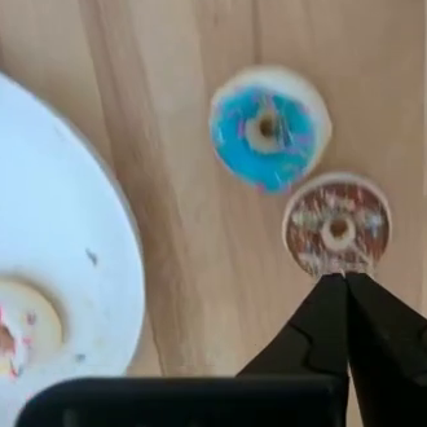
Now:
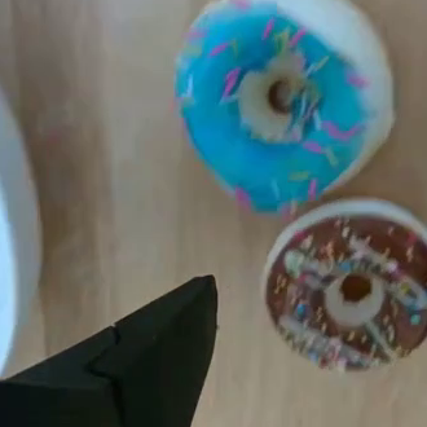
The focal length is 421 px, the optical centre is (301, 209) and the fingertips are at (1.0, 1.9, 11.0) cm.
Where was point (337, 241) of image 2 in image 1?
[318, 199]
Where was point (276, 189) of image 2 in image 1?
[278, 178]
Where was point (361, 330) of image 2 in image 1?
[347, 250]
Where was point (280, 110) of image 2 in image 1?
[268, 135]
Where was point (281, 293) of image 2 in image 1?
[295, 239]
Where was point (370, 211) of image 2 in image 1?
[331, 179]
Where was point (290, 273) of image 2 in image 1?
[297, 225]
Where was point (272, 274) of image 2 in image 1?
[287, 229]
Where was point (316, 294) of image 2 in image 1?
[315, 234]
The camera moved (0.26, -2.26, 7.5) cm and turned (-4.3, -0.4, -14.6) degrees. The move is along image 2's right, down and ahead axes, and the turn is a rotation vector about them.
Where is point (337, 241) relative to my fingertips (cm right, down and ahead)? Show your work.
Match in image 1: (318, 199)
Lens distortion: small
Without the rotation = (318, 199) rotated by (4.3, 0.4, 14.6) degrees = (327, 173)
Disparity in y = 173 - 241 = -68 px
Pixels from centre = 173 - 209 = -36 px
Depth = (focal length × move down - pixels from centre × move ahead) / disparity = (421 × (-2.26) - (-36) × 7.5) / (-68) = (-951.46 - (-270)) / (-68) = -681.46 / (-68) = 10.0 cm
Right of the camera = (x - centre x) × depth / focal length = (337 - 301) × 10.0 / 421 = 0.9 cm
Down from the camera = (y - centre y) × depth / focal length = (241 - 209) × 10.0 / 421 = 0.8 cm
From the fingertips = (right, down, depth) - fingertips = (0.9, 0.8, 10.0) - (1.0, 1.9, 11.0) = (-0.1, -1.1, -1.0) cm
Between the fingers? maybe
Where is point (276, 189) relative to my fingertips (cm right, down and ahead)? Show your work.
Match in image 1: (278, 178)
Lens distortion: small
Without the rotation = (278, 178) rotated by (4.3, 0.4, 14.6) degrees = (293, 142)
Disparity in y = 142 - 189 = -47 px
Pixels from centre = 142 - 209 = -67 px
Depth = (focal length × move down - pixels from centre × move ahead) / disparity = (421 × (-2.26) - (-67) × 7.5) / (-47) = (-951.46 - (-502.5)) / (-47) = -448.96 / (-47) = 9.6 cm
Right of the camera = (x - centre x) × depth / focal length = (276 - 301) × 9.6 / 421 = -0.6 cm
Down from the camera = (y - centre y) × depth / focal length = (189 - 209) × 9.6 / 421 = -0.5 cm
From the fingertips = (right, down, depth) - fingertips = (-0.6, -0.5, 9.6) - (1.0, 1.9, 11.0) = (-1.6, -2.4, -1.4) cm
Between the fingers? no
